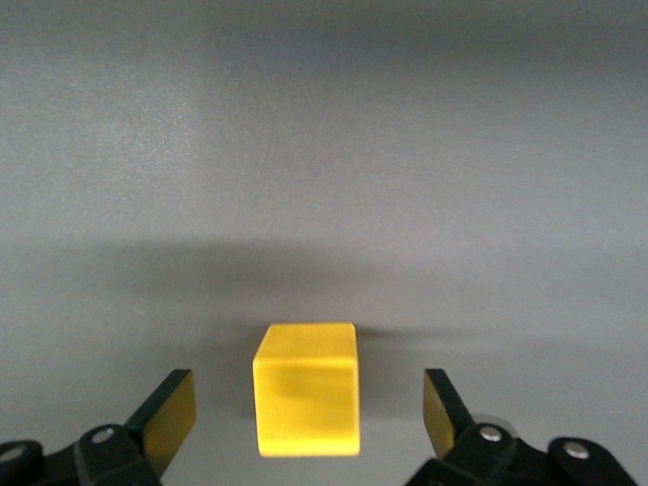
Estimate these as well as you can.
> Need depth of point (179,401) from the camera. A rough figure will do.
Point (179,401) sits about 138 mm away.
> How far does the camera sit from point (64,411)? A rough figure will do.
It's about 231 mm away.
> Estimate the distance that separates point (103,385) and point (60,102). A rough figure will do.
Roughly 161 mm.
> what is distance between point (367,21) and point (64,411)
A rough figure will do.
About 281 mm, straight-line.
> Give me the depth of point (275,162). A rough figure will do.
Estimated at 212 mm.
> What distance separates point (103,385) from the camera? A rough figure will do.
Looks like 229 mm.
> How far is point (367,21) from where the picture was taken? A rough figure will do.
Estimated at 202 mm.
